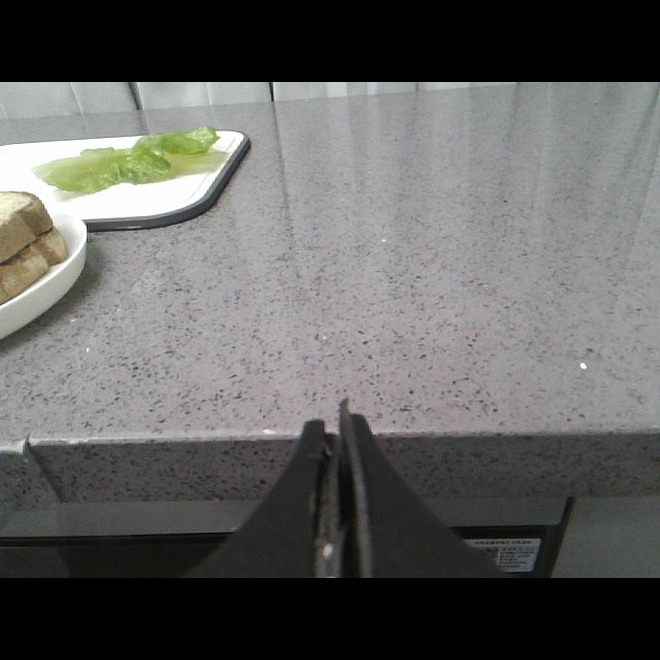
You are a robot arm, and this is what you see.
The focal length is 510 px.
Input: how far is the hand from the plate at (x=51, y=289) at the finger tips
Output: Around 0.220 meters to the plate at (x=51, y=289).
